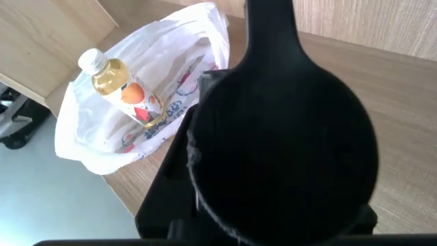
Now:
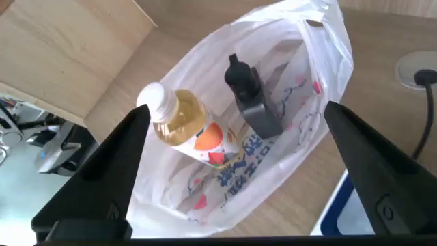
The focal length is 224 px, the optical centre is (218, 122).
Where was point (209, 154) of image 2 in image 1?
[135, 108]
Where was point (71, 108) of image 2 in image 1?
[33, 87]
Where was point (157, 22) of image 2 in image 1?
[118, 22]
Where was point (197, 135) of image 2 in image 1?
[122, 88]
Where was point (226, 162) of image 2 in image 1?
[151, 120]
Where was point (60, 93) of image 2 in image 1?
[24, 72]
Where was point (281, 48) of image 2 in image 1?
[202, 44]
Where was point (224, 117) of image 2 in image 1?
[157, 92]
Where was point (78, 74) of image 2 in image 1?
[42, 58]
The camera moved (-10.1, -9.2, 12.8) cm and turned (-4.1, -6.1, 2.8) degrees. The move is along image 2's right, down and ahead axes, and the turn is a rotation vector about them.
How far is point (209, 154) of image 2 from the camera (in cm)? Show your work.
Match in image 1: (135, 108)
Lens distortion: small
Without the rotation = (135, 108) rotated by (4.1, 6.1, -2.8) degrees = (160, 96)
Parallax in y = 96 − 154 = -58 px
Pixels from centre = 96 − 122 = -26 px
Depth = (focal length × move down − pixels from centre × move ahead) ÷ parallax = (224 × (-9.2) − (-26) × 12.8) ÷ (-58) = (-2060.8 − (-332.8)) ÷ (-58) = -1728 ÷ (-58) = 29.8 cm
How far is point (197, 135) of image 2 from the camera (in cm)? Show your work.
Match in image 1: (122, 88)
Lens distortion: small
Without the rotation = (122, 88) rotated by (4.1, 6.1, -2.8) degrees = (146, 77)
Parallax in y = 77 − 135 = -58 px
Pixels from centre = 77 − 122 = -45 px
Depth = (focal length × move down − pixels from centre × move ahead) ÷ parallax = (224 × (-9.2) − (-45) × 12.8) ÷ (-58) = (-2060.8 − (-576)) ÷ (-58) = -1484.8 ÷ (-58) = 25.6 cm
